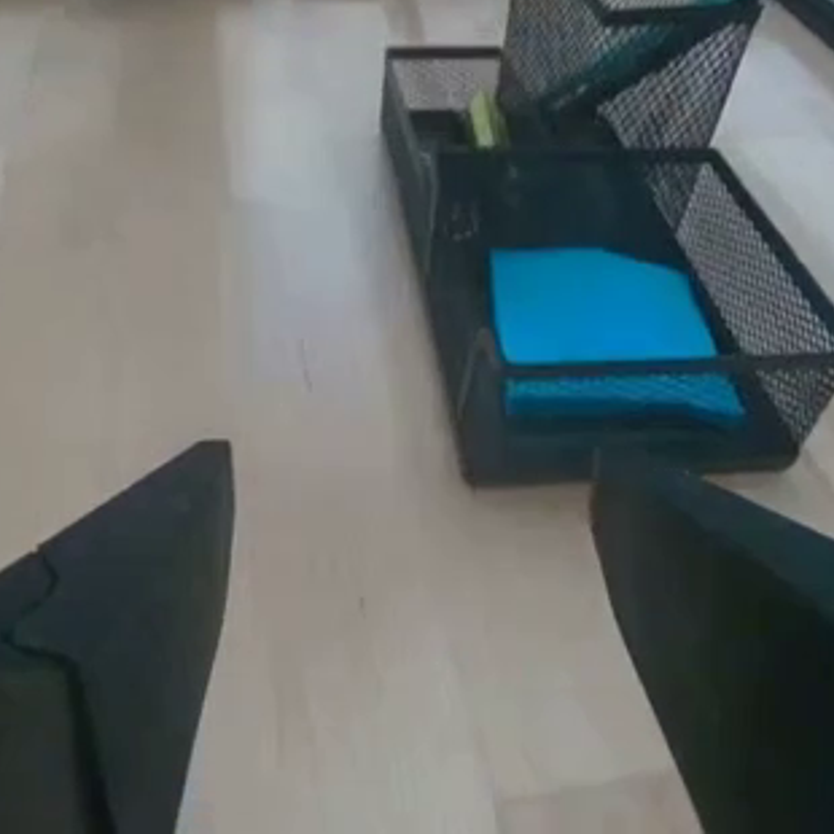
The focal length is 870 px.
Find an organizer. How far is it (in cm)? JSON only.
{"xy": [716, 407], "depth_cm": 25.4}
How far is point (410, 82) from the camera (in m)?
0.386
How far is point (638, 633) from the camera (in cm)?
9.5
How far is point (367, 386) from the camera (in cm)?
29.1
